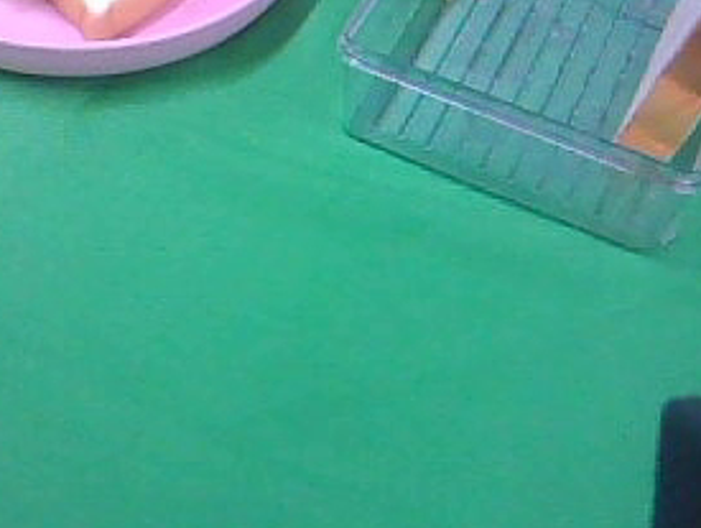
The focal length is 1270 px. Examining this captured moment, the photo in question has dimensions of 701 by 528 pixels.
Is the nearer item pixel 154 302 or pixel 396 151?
pixel 154 302

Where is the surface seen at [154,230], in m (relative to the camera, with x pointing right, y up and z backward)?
(-0.068, 0.011, -0.436)

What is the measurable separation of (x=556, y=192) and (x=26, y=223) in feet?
0.607

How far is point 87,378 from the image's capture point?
15.72 inches

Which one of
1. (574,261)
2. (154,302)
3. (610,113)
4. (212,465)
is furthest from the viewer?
(610,113)

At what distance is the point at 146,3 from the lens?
0.485 meters

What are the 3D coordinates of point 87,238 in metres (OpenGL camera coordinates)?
(-0.090, 0.009, -0.430)

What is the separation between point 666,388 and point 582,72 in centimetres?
14.3

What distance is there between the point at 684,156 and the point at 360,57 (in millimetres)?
126

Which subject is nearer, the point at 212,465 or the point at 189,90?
the point at 212,465

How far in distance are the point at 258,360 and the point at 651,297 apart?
13.8cm

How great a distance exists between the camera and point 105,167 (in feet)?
1.476

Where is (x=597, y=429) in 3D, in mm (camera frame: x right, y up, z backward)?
(77, -51, -414)

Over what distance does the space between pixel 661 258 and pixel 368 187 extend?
10.5cm

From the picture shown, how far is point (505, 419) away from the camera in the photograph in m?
0.411

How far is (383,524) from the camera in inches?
15.12

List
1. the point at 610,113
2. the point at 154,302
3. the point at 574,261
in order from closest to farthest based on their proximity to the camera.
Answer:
the point at 154,302 → the point at 574,261 → the point at 610,113

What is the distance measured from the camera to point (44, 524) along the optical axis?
0.369 m

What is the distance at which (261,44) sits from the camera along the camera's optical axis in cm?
49.8

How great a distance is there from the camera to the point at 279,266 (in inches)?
17.12

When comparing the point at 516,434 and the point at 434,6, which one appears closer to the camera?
the point at 516,434

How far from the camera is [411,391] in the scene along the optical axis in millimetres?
412

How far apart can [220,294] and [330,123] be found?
3.53 inches
